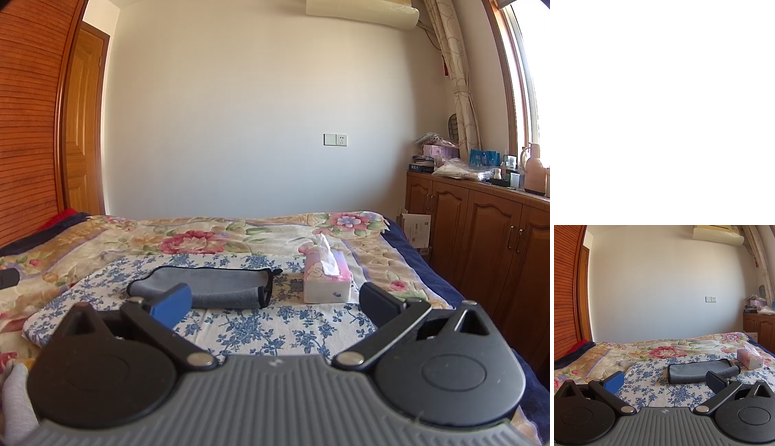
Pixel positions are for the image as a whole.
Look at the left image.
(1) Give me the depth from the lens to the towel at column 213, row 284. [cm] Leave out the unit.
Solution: 51
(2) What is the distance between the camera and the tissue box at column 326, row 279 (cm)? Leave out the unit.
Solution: 44
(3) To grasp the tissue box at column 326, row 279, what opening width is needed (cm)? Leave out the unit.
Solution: 9
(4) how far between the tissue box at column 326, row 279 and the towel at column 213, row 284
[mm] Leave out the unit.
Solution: 234
